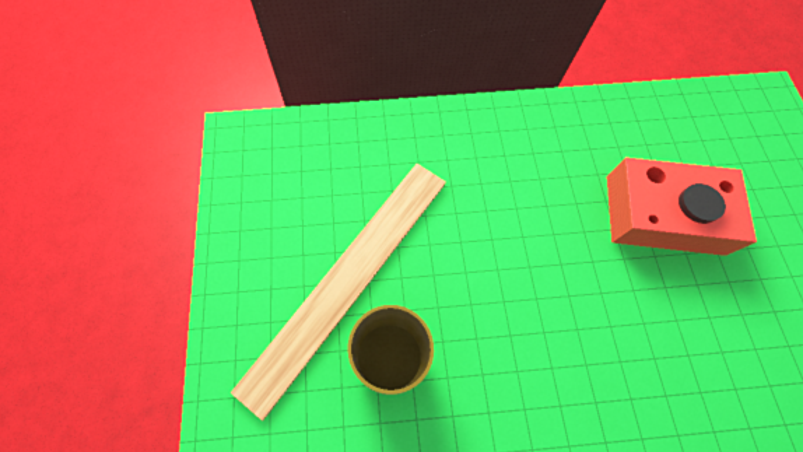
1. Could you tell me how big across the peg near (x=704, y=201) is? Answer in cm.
3.4
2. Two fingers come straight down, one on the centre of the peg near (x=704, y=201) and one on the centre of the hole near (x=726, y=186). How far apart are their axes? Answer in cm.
3.3
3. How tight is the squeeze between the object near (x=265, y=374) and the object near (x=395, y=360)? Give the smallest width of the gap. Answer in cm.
2.4
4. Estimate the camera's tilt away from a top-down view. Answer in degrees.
22
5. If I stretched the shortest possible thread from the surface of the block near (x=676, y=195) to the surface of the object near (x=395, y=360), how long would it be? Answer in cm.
19.7
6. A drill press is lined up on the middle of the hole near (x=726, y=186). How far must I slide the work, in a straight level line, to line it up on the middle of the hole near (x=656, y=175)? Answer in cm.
5.9
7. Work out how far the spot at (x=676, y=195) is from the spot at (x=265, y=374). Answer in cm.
37.4
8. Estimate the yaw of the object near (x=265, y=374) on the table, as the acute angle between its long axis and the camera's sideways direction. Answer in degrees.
54
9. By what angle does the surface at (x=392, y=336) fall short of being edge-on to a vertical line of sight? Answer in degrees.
90
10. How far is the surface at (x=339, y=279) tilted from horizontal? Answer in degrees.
0
